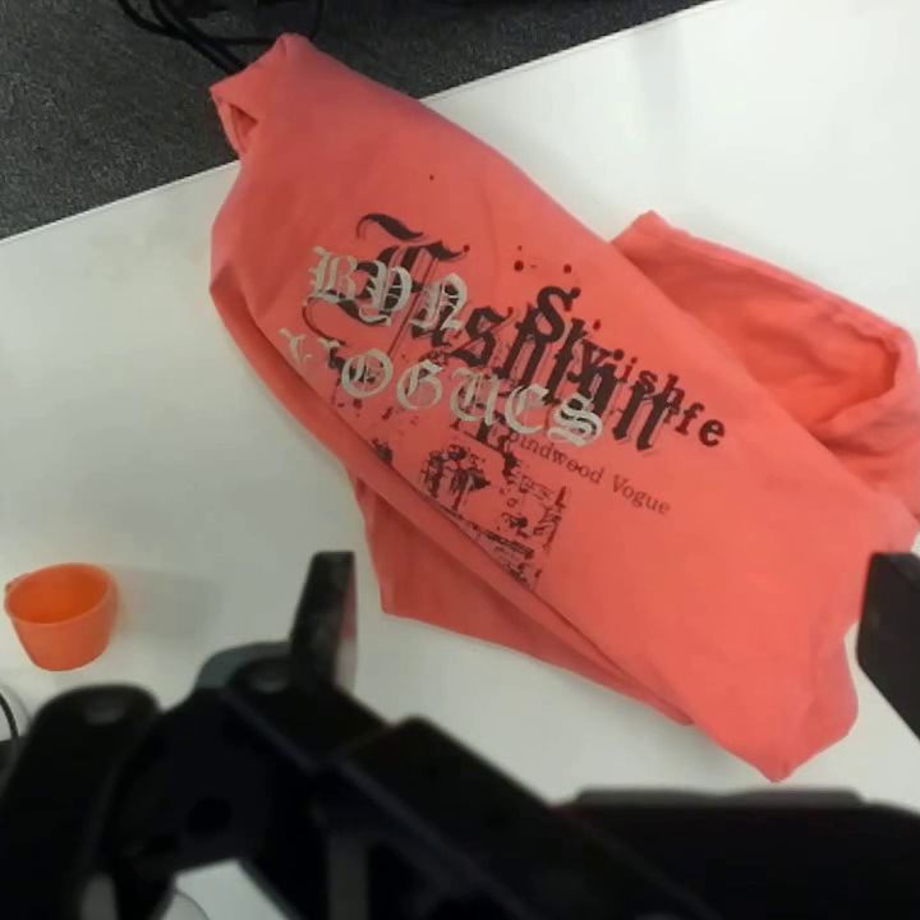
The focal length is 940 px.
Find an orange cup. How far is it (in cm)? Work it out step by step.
Position in the image: (61, 617)
Opposite edges: (8, 617), (116, 617)
Size in pixels = 116 - 8 = 108 px
Actual size ≈ 5.9 cm
Distance from the camera = focal length · actual size / size in pixels = 940 · 5.9 / 108 = 51.4 cm
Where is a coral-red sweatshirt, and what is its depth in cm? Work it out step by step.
Position in the image: (726, 551)
Opposite edges: (428, 622), (611, 241)
Size in pixels = √((611 - 428)² + (622 - 241)²) = 423 px
Actual size ≈ 22.5 cm
Distance from the camera = focal length · actual size / size in pixels = 940 · 22.5 / 423 = 50.0 cm
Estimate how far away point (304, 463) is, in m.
0.529
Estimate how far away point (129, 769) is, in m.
0.099
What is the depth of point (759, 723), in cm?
47.8
